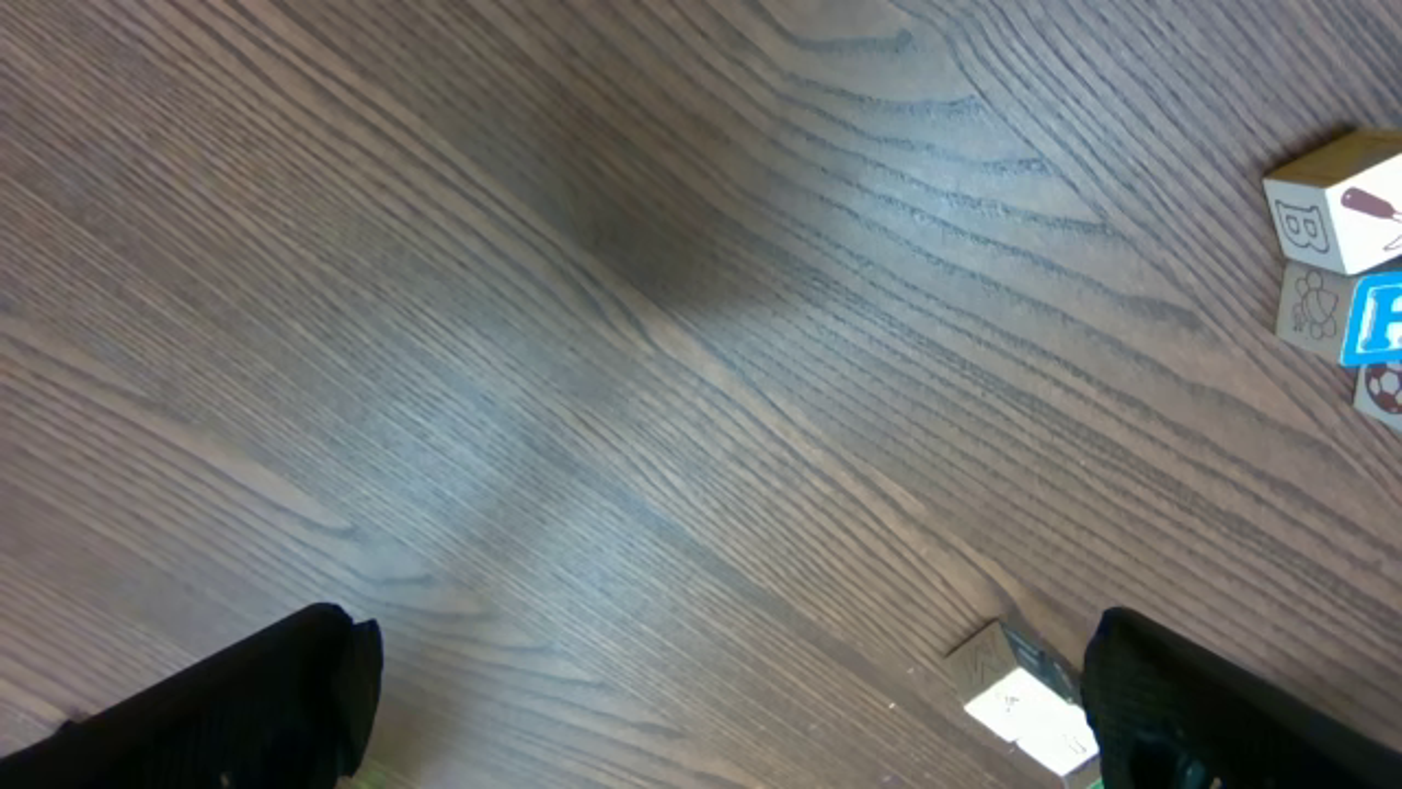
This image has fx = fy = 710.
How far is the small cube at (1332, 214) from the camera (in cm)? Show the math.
Actual size ≈ 4.0 cm
Opposite edges: (1332, 143), (1332, 270)
Size in the image = 270 − 143 = 127 px
Depth = focal length × actual size / size in the image = 710 × 4.0 / 127 = 22.4 cm
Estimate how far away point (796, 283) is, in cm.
25.5
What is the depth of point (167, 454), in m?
0.296
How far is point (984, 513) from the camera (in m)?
0.288
